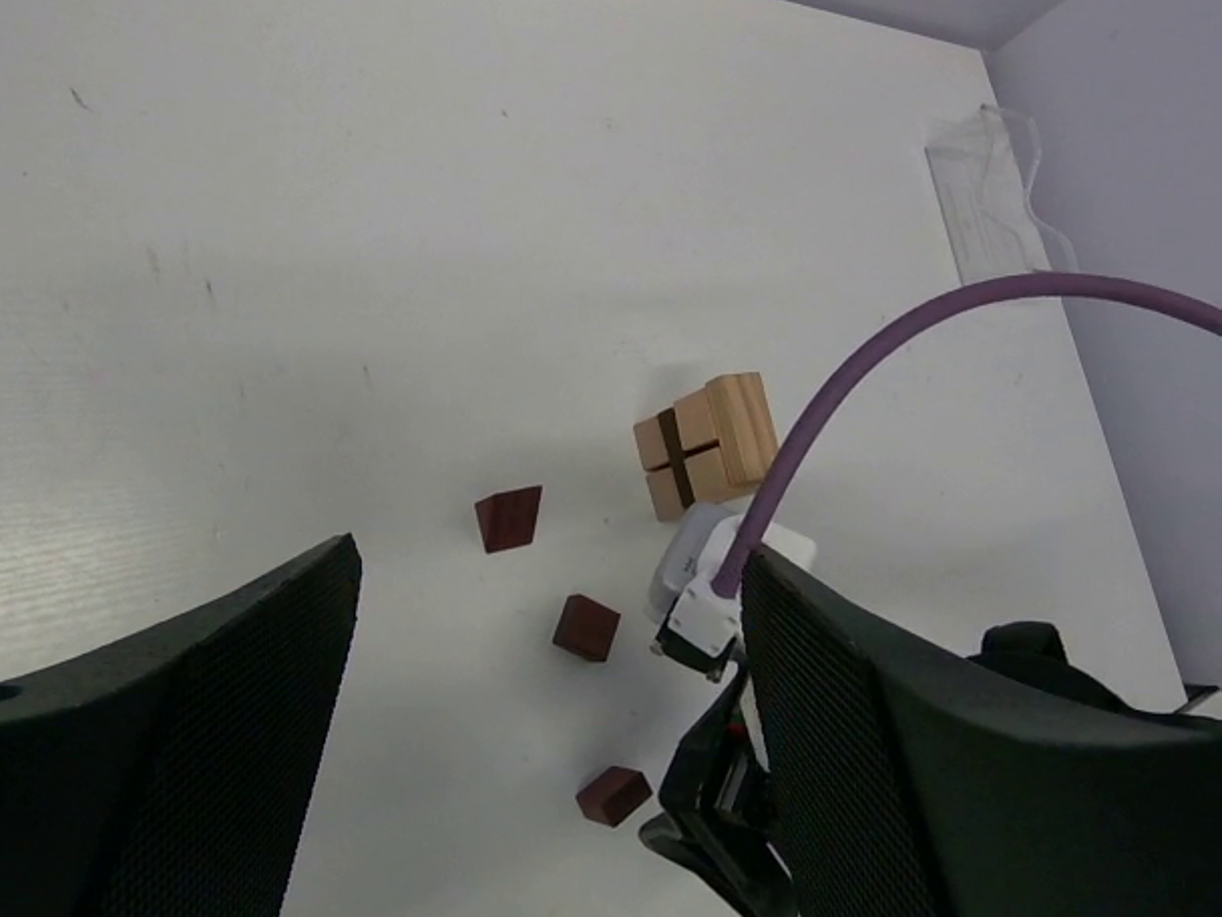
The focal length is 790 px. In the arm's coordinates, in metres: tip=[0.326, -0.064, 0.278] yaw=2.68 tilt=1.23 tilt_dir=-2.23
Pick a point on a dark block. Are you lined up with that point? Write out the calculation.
Dark block: at (509, 513)
Going straight down, the gripper lands at: (301, 638)
Error right in the image: about 0.099 m
Error up in the image: about 0.069 m
Image right, in the arm's axes = (cos(yaw), sin(yaw)) = (cos(2.68), sin(2.68)) = (-0.895, 0.445)
Image up, in the arm's axes = (-sin(yaw), cos(yaw)) = (-0.445, -0.895)
Move = error right * image right + error up * image up = 0.099 * (-0.895, 0.445) + 0.069 * (-0.445, -0.895) = (-0.119, -0.018) m
Target = tip + move = (0.326, -0.064) + (-0.119, -0.018) = (0.207, -0.082) m
Length of the move = sqrt((-0.119)^2 + (-0.018)^2) = 0.120 m
Lined up (within 0.02 m)? 0.120 >= 0.02, so no
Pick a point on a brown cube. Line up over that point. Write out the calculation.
Brown cube: at (706, 451)
Going straight down, the gripper lands at: (301, 638)
Error right in the image: about 0.197 m
Error up in the image: about 0.107 m
Image right, in the arm's axes = (cos(yaw), sin(yaw)) = (cos(2.68), sin(2.68)) = (-0.895, 0.445)
Image up, in the arm's axes = (-sin(yaw), cos(yaw)) = (-0.445, -0.895)
Move = error right * image right + error up * image up = 0.197 * (-0.895, 0.445) + 0.107 * (-0.445, -0.895) = (-0.224, -0.008) m
Target = tip + move = (0.326, -0.064) + (-0.224, -0.008) = (0.102, -0.072) m
Length of the move = sqrt((-0.224)^2 + (-0.008)^2) = 0.224 m
Lined up already (within 0.02 m)? 0.224 >= 0.02, so no
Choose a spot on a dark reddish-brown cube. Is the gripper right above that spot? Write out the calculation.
Dark reddish-brown cube: at (585, 632)
Going straight down, the gripper lands at: (301, 638)
Error right in the image: about 0.149 m
Error up in the image: about 0.010 m
Image right, in the arm's axes = (cos(yaw), sin(yaw)) = (cos(2.68), sin(2.68)) = (-0.895, 0.445)
Image up, in the arm's axes = (-sin(yaw), cos(yaw)) = (-0.445, -0.895)
Move = error right * image right + error up * image up = 0.149 * (-0.895, 0.445) + 0.010 * (-0.445, -0.895) = (-0.138, 0.057) m
Target = tip + move = (0.326, -0.064) + (-0.138, 0.057) = (0.188, -0.007) m
Length of the move = sqrt((-0.138)^2 + 0.057^2) = 0.149 m
Lined up (within 0.02 m)? 0.149 >= 0.02, so no
